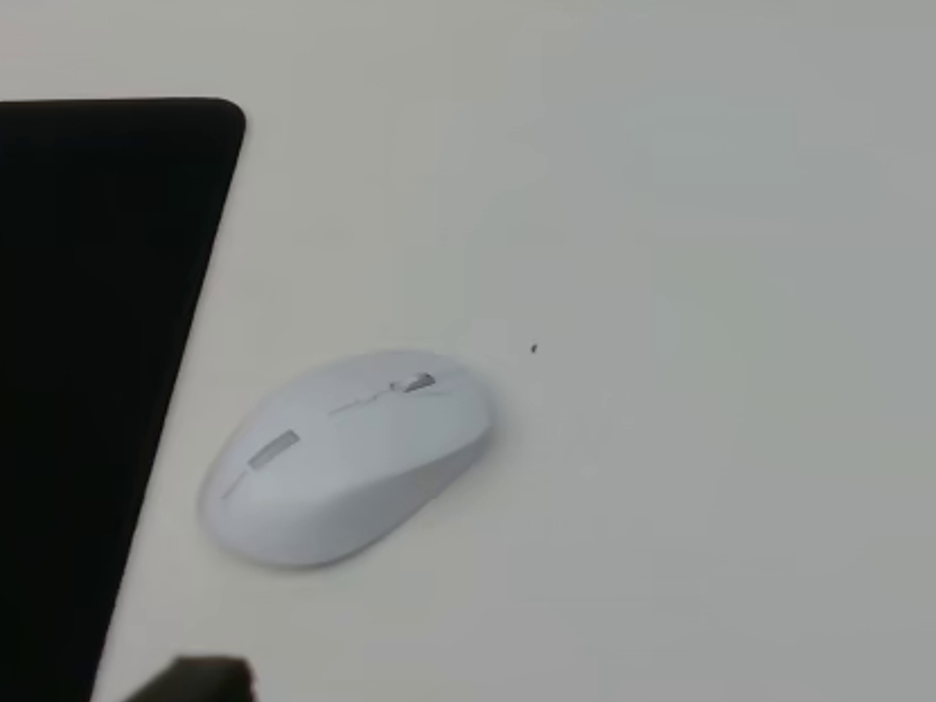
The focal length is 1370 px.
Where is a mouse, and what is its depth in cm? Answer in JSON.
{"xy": [348, 454], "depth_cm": 45.1}
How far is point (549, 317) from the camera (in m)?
0.51
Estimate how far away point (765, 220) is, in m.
0.54
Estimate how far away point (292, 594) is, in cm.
43.1
